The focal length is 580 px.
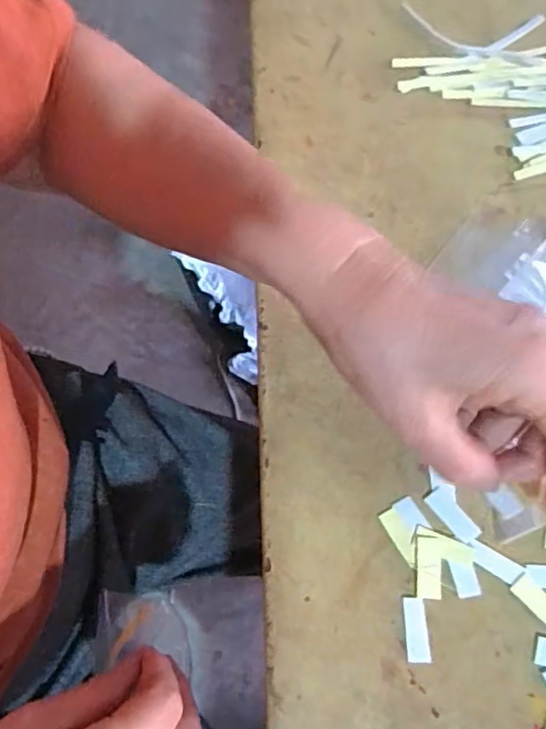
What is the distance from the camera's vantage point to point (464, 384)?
0.773 feet

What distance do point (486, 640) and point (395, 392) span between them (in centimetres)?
12.4

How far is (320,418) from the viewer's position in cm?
30.1

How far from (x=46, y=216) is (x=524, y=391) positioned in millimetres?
1198

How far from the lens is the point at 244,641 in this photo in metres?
0.904

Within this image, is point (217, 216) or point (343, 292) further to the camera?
point (217, 216)

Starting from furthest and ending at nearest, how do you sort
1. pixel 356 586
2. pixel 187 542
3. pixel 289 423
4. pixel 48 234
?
pixel 48 234 > pixel 187 542 > pixel 289 423 > pixel 356 586

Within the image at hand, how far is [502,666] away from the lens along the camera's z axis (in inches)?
9.98

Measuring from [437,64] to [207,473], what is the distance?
32.2cm

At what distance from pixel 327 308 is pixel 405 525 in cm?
11.3

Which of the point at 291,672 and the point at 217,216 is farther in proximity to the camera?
the point at 217,216

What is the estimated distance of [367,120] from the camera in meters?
0.384

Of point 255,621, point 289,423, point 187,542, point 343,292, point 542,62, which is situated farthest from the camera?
point 255,621

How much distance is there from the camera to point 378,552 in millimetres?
271

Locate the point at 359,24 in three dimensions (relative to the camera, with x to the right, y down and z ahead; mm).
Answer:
(52, -213, 419)

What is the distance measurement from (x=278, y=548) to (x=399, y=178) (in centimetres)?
22.6

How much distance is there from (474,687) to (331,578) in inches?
3.01

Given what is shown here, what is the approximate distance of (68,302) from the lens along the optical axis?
3.792 feet

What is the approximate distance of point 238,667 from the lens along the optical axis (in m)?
0.889

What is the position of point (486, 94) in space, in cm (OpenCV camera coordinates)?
(12.6, -15.8, 39.7)

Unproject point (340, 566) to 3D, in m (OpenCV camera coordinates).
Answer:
(0.032, 0.096, 0.266)

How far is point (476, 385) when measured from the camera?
235mm

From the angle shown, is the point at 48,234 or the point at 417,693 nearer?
the point at 417,693
